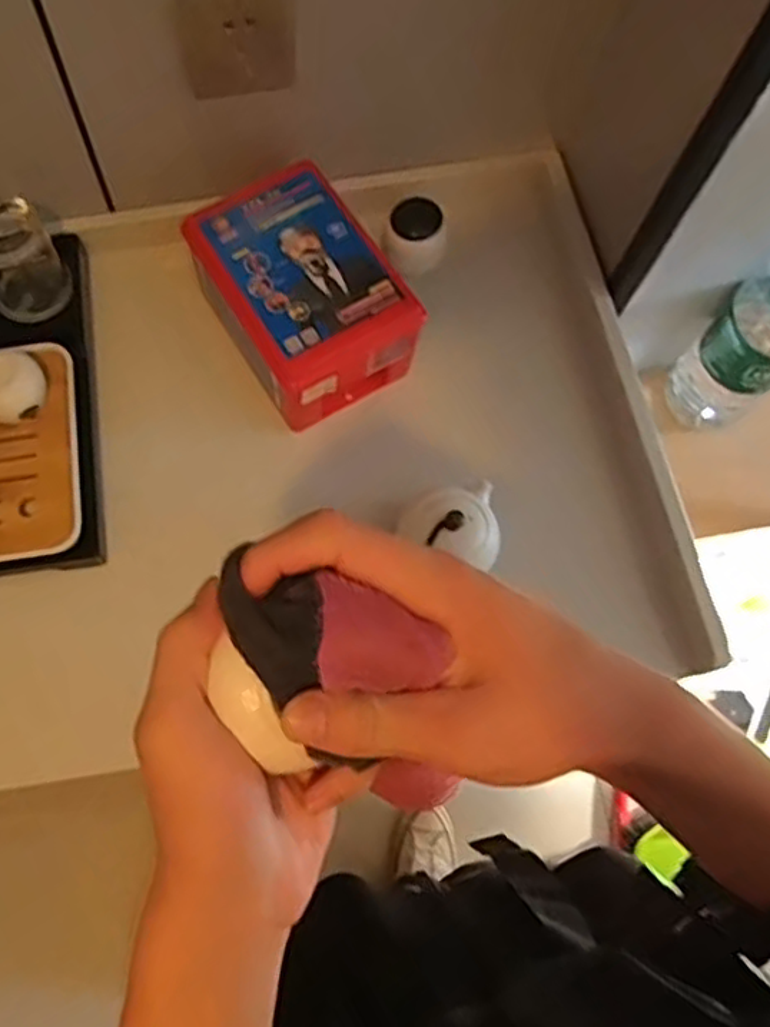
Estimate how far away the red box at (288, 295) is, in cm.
71.9
